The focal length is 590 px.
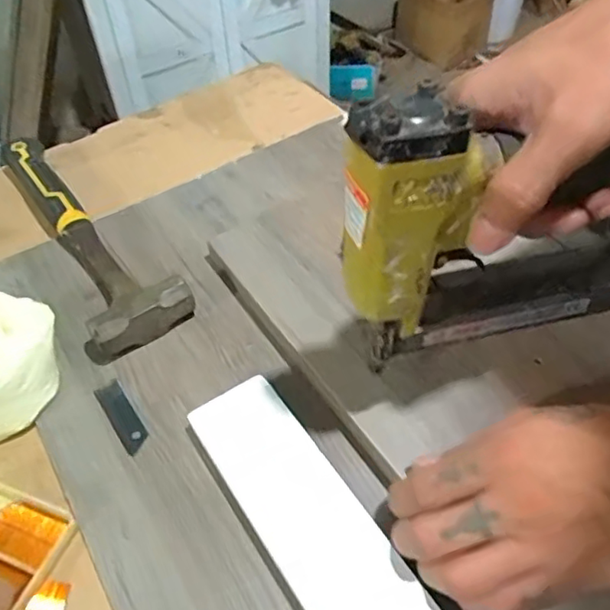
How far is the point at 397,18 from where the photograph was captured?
7.667ft

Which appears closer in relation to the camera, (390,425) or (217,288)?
(390,425)

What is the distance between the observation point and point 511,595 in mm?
256

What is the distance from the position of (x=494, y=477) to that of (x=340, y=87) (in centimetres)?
203.4

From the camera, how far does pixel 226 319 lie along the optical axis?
423 mm

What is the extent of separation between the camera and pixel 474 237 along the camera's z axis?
0.264 meters

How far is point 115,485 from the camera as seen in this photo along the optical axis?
33.8 cm

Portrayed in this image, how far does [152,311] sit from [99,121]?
6.119 ft

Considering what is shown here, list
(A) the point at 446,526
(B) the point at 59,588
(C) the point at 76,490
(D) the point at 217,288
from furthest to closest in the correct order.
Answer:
1. (D) the point at 217,288
2. (C) the point at 76,490
3. (B) the point at 59,588
4. (A) the point at 446,526

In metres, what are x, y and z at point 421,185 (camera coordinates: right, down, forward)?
(0.046, -0.047, 0.238)

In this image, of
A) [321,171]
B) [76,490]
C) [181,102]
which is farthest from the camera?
[181,102]

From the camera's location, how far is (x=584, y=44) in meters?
0.239

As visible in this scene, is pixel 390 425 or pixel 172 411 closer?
pixel 390 425

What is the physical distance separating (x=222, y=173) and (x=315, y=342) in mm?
214

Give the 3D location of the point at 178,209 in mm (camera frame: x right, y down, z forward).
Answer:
(-107, -80, 497)

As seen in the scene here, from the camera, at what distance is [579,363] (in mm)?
359

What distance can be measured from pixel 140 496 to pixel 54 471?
61 millimetres

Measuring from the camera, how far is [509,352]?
0.366 meters

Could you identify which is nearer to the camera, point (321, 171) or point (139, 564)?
point (139, 564)

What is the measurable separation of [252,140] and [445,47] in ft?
6.286

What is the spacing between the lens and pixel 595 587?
263 mm

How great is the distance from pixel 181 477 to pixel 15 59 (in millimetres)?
1865

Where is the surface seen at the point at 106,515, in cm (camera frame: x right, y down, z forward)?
(-11.3, 12.0, 32.6)
